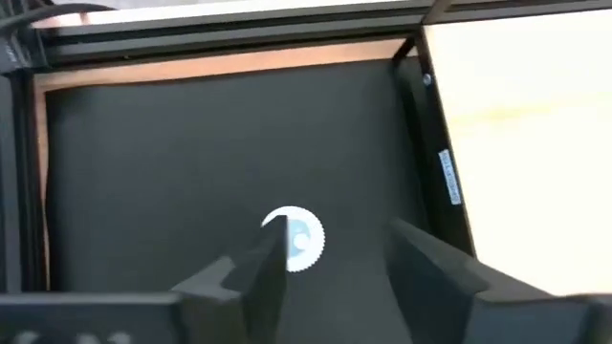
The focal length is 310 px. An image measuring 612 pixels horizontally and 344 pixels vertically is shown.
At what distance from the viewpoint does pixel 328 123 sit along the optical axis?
0.719ft

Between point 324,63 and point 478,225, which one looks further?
point 324,63

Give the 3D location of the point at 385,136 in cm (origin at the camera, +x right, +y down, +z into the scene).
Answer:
(5.5, -2.8, 22.2)

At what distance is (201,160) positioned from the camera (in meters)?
0.21

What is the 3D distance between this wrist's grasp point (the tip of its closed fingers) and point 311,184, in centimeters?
10.3

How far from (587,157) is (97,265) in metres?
0.31

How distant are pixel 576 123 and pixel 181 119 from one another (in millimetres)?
256

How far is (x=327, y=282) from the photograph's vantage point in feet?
0.66

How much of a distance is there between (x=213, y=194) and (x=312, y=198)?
6.5cm

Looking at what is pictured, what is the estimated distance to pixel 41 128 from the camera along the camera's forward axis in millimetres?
201

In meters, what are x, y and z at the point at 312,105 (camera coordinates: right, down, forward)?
(0.002, -0.049, 0.220)

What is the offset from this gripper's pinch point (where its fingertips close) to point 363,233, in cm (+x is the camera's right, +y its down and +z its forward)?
(2.7, 2.0, 10.0)

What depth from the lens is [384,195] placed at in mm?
215

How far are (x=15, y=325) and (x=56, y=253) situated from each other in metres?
0.20

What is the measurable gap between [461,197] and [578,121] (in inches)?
3.80

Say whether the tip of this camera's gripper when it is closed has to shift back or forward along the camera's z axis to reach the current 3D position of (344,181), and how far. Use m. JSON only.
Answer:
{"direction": "forward", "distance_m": 0.104}

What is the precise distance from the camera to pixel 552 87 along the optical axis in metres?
0.20

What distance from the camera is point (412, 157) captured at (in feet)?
0.73

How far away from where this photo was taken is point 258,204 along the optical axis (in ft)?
0.68

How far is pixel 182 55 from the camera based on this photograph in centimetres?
21.4

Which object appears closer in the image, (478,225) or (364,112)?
(478,225)

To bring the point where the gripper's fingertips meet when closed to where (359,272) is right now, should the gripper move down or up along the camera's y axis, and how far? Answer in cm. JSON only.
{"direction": "down", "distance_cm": 4.6}

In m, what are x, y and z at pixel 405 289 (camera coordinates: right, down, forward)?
(0.027, 0.032, 0.087)

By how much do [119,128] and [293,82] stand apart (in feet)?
0.40
